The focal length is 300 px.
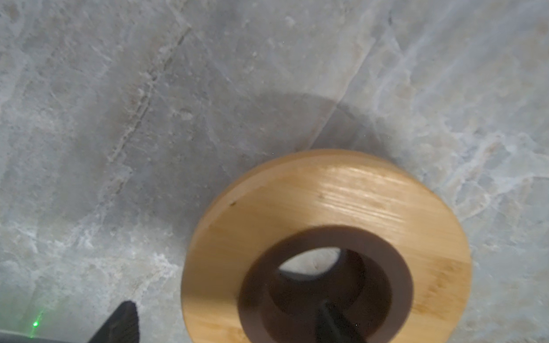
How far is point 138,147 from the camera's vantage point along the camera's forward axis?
0.346 feet

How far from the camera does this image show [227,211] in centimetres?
9.2

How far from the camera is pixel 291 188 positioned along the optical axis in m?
0.093

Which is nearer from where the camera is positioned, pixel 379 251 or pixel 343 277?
pixel 379 251

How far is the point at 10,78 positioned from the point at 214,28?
0.241ft

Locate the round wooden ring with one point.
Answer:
(341, 196)

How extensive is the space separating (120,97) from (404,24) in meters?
0.100

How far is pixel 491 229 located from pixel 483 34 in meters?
0.077

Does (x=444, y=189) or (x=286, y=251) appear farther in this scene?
(x=444, y=189)

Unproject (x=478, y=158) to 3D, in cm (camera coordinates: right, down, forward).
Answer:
(7.7, -0.6, 12.7)

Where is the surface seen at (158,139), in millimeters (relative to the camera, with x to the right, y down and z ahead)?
(-44, -11, 106)

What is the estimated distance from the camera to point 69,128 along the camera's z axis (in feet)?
0.324

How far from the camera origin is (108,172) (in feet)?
0.353

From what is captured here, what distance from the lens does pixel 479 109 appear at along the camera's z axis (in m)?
0.119

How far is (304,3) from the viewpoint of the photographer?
0.311 feet

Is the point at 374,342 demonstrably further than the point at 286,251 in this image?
Yes

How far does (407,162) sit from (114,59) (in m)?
0.114

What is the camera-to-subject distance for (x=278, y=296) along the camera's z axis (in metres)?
0.128
